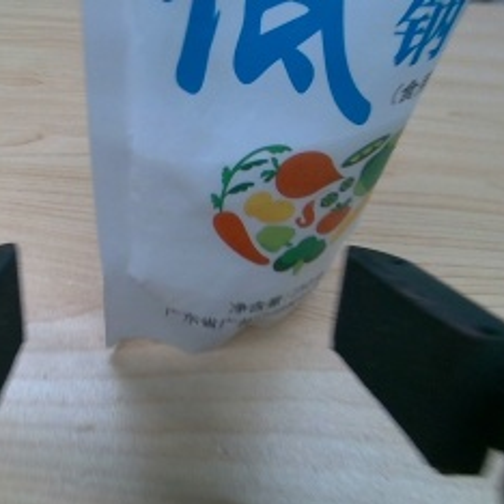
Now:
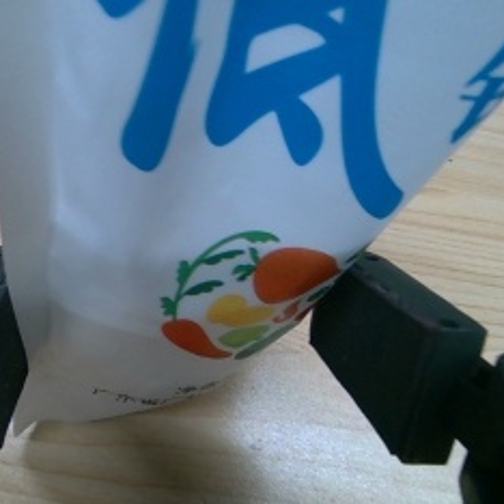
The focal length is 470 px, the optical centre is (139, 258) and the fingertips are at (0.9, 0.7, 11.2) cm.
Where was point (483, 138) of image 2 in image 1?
[421, 126]
